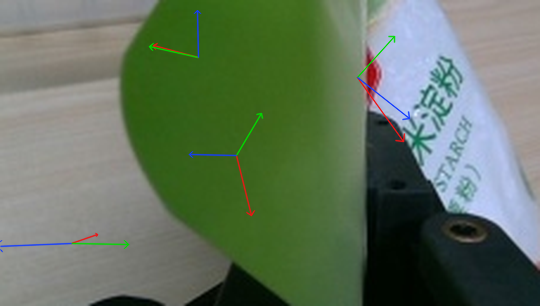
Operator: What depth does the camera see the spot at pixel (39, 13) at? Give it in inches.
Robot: Close to 8.8 inches.
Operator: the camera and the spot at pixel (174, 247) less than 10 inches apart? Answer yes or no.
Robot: Yes.
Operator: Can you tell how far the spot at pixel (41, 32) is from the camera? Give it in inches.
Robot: 9.4 inches.
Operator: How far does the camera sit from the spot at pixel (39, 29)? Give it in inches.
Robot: 9.2 inches, roughly.
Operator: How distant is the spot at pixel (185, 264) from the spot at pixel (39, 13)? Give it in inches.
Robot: I get 4.9 inches.
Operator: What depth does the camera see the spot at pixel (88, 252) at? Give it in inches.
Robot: It's 7.6 inches away.
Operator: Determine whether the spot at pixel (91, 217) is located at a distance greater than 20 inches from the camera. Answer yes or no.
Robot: No.
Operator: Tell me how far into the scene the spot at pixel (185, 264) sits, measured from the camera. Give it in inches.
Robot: I'd estimate 7.8 inches.
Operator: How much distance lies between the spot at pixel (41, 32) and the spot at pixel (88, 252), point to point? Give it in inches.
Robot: Close to 4.3 inches.
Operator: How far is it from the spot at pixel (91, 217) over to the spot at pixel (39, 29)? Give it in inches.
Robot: I get 3.7 inches.
